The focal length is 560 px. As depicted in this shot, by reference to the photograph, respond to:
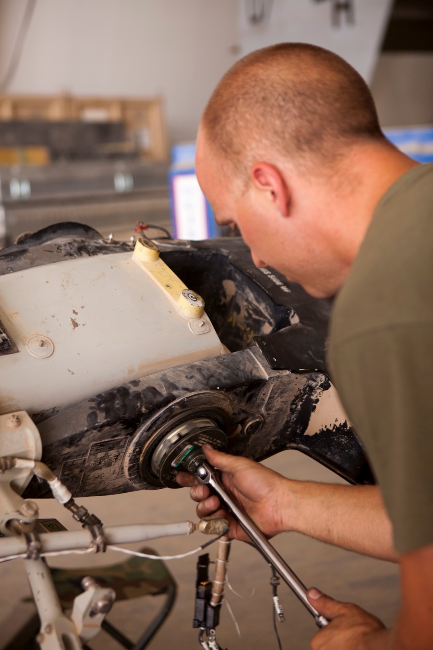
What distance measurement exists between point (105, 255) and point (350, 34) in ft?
10.7

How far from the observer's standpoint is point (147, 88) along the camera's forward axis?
16.8 ft

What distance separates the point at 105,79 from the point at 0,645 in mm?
4643

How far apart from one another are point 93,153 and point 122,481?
3.65m

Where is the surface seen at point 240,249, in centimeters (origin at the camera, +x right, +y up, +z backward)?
(6, 17, -126)

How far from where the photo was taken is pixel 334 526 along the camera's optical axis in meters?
0.92

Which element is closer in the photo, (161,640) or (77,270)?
(77,270)

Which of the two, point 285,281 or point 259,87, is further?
point 285,281

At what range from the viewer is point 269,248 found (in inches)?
33.2

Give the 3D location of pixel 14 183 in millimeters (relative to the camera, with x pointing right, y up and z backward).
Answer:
(-1289, 902, -3570)

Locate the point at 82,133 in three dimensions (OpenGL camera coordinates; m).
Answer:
(-0.99, 1.41, -4.13)

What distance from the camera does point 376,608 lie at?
5.39 feet

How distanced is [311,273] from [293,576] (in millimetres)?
461

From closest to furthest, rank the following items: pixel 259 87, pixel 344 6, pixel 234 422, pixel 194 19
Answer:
pixel 259 87
pixel 234 422
pixel 344 6
pixel 194 19

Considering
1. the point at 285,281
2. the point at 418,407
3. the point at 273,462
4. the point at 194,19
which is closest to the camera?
the point at 418,407

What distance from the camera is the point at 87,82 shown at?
4.86 meters

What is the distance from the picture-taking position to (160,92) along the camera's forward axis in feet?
16.9

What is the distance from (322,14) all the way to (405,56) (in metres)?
2.51

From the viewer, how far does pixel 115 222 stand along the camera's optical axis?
3844 millimetres

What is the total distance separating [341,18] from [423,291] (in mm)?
3640

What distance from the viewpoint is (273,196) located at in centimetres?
77

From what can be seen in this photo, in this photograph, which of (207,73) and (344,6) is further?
(207,73)

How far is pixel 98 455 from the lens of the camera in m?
0.87
